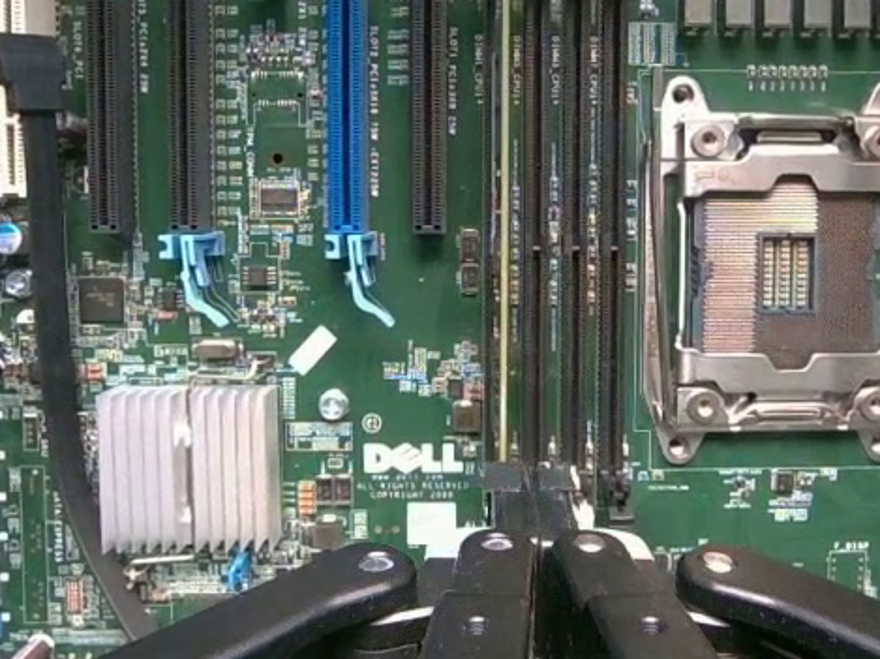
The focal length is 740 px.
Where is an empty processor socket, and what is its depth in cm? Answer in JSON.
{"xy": [788, 263], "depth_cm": 19.8}
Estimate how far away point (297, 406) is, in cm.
19.8
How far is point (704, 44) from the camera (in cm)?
19.6
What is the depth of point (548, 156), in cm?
19.5
